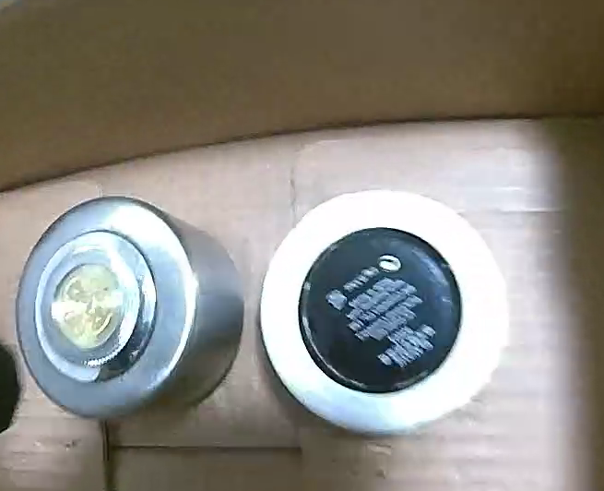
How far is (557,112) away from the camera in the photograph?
180 mm

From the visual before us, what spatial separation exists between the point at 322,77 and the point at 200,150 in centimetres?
5.9

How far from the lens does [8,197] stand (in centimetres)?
22.9

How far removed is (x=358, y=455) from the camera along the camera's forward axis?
17.2 cm

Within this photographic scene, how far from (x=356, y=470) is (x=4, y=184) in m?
0.19

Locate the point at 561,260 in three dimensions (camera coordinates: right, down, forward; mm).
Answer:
(82, 2, 170)

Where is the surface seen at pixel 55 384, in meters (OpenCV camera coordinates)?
(-0.075, 0.038, 0.157)

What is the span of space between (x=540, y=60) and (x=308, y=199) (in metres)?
0.09

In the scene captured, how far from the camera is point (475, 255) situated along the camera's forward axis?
159 millimetres

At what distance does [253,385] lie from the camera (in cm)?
18.6

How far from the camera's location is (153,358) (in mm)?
154

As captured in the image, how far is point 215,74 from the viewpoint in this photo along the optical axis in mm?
169

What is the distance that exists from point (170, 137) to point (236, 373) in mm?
88

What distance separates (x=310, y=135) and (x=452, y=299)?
0.08m

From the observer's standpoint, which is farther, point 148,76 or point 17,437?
point 17,437

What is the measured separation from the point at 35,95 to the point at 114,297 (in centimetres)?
7.5

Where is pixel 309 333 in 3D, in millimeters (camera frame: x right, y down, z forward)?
(2, 25, 159)

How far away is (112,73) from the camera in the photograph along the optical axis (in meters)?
0.16

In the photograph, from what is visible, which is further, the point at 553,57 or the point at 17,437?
the point at 17,437

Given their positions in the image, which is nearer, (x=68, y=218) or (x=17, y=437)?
(x=68, y=218)

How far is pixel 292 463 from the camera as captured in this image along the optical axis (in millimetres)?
177
